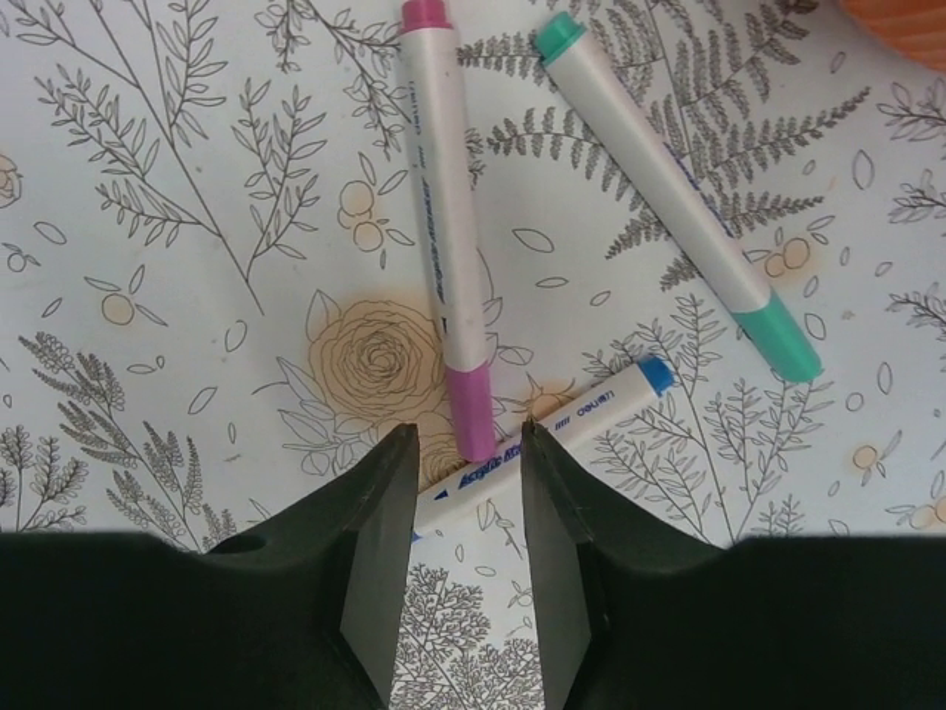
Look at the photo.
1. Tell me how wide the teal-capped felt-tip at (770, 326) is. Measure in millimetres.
12
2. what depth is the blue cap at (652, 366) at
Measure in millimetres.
171
